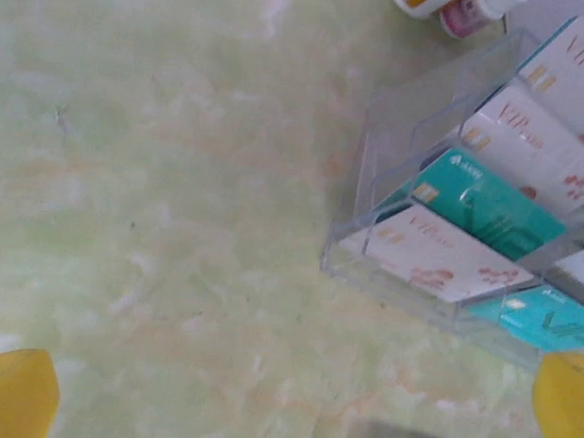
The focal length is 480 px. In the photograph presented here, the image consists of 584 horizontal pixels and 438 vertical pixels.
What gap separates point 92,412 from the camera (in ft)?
0.606

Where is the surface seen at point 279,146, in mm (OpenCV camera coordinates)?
(-7, -37, 242)

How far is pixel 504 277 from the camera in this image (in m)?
0.251

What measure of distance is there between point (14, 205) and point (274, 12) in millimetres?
158

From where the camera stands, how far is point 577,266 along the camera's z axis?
0.854ft

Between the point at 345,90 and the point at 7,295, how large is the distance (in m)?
0.192

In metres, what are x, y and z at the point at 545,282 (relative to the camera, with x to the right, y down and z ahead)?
(0.132, 0.033, 0.254)

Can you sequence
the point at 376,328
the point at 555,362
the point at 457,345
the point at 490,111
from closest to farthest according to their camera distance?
the point at 555,362, the point at 490,111, the point at 376,328, the point at 457,345

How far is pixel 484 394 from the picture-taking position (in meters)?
0.295

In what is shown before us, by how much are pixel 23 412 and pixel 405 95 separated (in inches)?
9.93

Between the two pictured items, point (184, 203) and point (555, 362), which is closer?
point (555, 362)

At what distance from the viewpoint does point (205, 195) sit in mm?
219

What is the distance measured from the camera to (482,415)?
292 millimetres

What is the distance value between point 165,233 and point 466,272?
6.05 inches

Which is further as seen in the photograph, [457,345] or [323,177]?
[457,345]

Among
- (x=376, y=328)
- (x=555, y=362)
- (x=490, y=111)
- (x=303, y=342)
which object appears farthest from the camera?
(x=376, y=328)

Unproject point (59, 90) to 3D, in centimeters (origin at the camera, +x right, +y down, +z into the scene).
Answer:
(-9.4, -5.2, 19.2)

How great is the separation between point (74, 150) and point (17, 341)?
7.5 cm

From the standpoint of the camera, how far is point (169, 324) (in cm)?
20.4

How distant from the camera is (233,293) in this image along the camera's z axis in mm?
220

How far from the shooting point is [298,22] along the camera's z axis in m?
0.258
